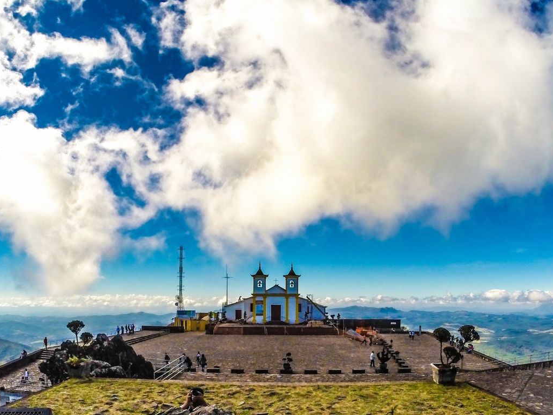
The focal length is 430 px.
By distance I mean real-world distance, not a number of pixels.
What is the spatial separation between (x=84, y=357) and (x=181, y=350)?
13.5 metres

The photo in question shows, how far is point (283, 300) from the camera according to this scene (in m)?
53.0

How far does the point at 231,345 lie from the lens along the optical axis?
1354 inches

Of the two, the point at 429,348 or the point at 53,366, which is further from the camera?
the point at 429,348

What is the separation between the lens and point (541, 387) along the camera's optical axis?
16876mm

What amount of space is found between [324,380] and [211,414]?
29.5ft

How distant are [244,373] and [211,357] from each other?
30.7 ft

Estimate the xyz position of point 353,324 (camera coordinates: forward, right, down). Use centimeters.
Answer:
(5063, 913, 1395)

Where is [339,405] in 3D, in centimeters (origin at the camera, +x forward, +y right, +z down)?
(1494, 221, 695)

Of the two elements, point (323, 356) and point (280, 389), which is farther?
point (323, 356)

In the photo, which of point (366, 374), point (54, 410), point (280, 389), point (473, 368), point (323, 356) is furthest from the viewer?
point (323, 356)

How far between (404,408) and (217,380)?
26.2 feet

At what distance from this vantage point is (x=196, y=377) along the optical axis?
1908cm

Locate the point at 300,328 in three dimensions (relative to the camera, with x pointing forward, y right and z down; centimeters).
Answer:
(4282, 239, 1227)

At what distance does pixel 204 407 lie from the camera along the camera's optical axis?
11.1 m

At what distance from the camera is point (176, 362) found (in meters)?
26.2

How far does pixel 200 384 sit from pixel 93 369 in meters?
5.06

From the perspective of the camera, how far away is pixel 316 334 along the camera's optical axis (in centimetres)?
4273

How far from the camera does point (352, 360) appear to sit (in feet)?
89.5

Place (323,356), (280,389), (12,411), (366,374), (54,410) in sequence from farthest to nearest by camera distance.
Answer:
(323,356)
(366,374)
(280,389)
(54,410)
(12,411)

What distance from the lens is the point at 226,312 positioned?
5856 cm

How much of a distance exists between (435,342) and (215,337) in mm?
19800

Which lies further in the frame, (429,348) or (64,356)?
(429,348)
